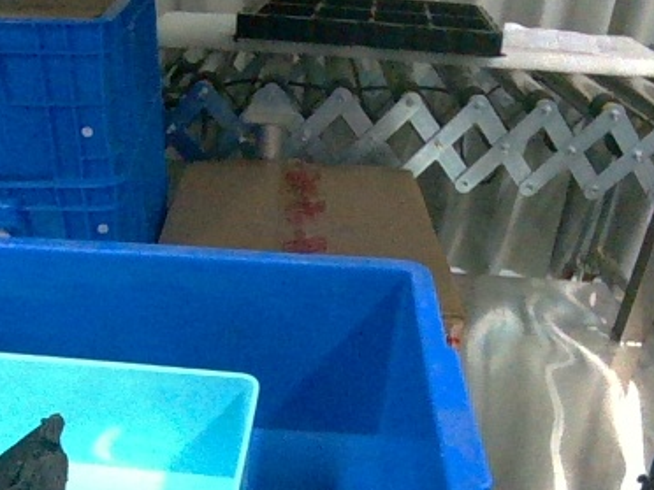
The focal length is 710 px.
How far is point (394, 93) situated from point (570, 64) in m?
0.336

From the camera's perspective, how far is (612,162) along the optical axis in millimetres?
1203

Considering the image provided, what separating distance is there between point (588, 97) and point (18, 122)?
36.65 inches

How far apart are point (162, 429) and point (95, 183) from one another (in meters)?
0.294

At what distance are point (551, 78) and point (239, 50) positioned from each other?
545 mm

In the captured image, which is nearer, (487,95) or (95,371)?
(95,371)

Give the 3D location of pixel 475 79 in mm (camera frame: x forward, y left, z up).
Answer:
(1214, -246, 275)

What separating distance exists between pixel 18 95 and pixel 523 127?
0.780 m

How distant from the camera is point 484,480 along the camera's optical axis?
34.0 centimetres

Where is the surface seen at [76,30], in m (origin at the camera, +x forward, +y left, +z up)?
(0.645, 0.230, 0.196)

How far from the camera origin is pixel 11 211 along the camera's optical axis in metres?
0.699

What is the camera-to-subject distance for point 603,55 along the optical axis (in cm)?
130.1

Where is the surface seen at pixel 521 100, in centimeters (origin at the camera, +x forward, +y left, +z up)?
(118.0, -31.3, 23.3)

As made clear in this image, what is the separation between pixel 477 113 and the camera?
45.34 inches

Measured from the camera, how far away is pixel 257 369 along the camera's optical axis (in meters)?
0.574

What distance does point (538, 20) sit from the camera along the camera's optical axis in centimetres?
164.8

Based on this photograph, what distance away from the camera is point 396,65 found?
124.4 cm

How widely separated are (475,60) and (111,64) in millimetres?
726

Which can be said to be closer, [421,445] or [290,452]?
[421,445]

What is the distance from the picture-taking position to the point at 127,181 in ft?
2.440

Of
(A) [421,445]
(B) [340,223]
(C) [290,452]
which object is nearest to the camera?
(A) [421,445]

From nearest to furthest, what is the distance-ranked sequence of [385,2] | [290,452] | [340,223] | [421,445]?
1. [421,445]
2. [290,452]
3. [340,223]
4. [385,2]

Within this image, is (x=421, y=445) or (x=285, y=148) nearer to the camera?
(x=421, y=445)
